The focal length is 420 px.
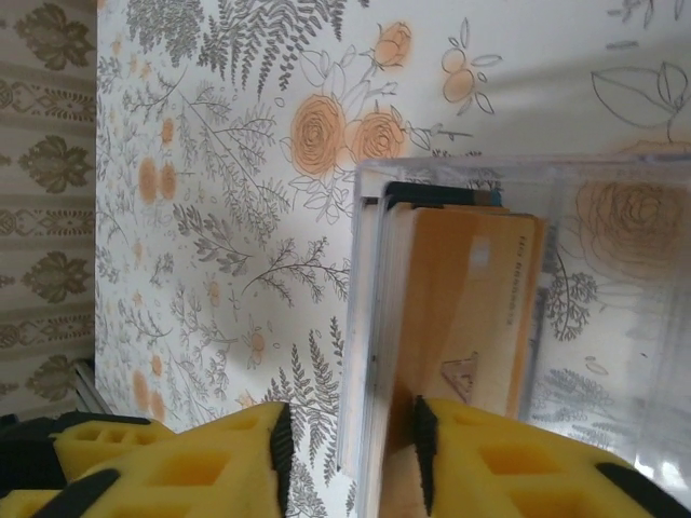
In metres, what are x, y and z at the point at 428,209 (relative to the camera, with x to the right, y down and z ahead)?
(0.018, -0.011, 0.096)

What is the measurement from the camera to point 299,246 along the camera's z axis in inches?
8.92

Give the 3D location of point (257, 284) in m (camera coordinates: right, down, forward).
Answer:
(-0.055, 0.016, 0.257)

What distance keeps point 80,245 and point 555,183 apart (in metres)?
0.579

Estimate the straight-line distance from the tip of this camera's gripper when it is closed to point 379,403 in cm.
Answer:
1.1

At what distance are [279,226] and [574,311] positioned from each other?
157mm

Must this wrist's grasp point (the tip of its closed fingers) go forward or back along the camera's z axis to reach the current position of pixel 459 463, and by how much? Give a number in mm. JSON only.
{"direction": "back", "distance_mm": 30}

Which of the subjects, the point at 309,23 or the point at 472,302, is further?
the point at 309,23

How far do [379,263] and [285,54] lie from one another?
0.558 ft

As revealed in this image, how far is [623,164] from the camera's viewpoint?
4.82 inches

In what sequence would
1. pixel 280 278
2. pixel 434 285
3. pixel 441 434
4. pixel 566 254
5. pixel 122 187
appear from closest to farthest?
pixel 441 434 → pixel 434 285 → pixel 566 254 → pixel 280 278 → pixel 122 187

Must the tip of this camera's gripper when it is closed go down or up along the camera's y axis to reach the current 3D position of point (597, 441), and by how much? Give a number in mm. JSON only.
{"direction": "down", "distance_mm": 23}

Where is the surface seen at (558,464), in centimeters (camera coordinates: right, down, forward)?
(3.2, 3.1, 6.3)

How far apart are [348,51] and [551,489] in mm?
188

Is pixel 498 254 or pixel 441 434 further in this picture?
pixel 498 254

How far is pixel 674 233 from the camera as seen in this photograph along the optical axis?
11.5cm

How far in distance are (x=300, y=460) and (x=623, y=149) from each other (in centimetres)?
21.7

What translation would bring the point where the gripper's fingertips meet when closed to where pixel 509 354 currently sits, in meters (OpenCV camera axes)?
(0.045, -0.008, 0.028)

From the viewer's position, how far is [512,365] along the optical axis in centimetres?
12.3

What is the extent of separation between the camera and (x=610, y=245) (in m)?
0.126

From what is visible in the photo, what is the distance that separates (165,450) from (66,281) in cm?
57.7

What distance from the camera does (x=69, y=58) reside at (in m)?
0.484

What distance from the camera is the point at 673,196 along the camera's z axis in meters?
0.115

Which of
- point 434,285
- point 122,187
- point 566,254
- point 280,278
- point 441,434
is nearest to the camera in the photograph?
point 441,434

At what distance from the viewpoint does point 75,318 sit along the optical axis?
0.557 meters

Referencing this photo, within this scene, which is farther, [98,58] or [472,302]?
[98,58]

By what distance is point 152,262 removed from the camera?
366 mm
